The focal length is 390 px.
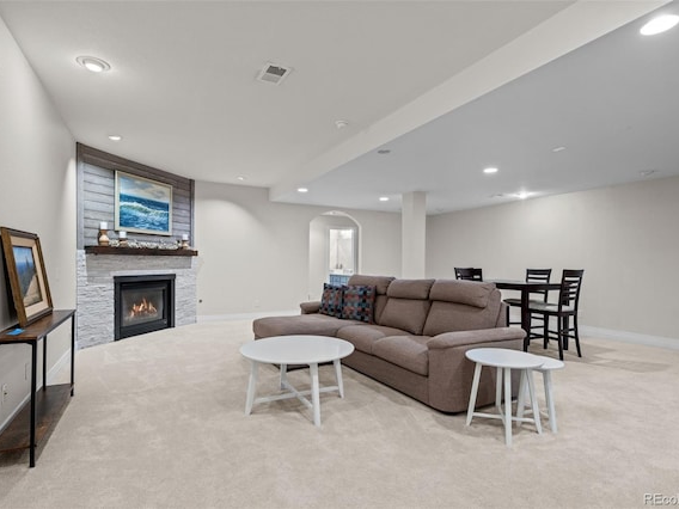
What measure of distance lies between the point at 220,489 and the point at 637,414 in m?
2.93

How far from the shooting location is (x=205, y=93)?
343 centimetres

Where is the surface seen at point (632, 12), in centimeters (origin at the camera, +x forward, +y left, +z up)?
(200, -150, 124)

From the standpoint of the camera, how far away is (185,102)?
142 inches

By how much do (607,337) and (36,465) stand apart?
682cm

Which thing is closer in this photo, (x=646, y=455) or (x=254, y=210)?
(x=646, y=455)

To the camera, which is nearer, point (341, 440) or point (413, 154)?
point (341, 440)

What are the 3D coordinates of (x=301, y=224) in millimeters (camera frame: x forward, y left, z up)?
(8068, 784, 632)

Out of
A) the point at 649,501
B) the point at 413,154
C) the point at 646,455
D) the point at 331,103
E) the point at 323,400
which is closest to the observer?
the point at 649,501

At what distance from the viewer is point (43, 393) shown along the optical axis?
9.31 feet

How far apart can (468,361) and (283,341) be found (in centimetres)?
143

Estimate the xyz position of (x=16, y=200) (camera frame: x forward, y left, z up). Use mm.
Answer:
(2596, 2166, 364)

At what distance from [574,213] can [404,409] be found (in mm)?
5268

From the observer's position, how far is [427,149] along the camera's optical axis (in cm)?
411

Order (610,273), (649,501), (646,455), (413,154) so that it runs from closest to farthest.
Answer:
1. (649,501)
2. (646,455)
3. (413,154)
4. (610,273)

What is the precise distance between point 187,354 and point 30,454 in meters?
2.49

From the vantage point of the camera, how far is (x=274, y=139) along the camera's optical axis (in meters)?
4.66

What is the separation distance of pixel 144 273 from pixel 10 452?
12.8 feet

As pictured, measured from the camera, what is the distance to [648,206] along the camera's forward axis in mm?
5535

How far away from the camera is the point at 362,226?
8971mm

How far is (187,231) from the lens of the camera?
6718 mm

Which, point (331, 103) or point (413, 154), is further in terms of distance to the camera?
point (413, 154)

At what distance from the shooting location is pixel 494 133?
11.9 ft
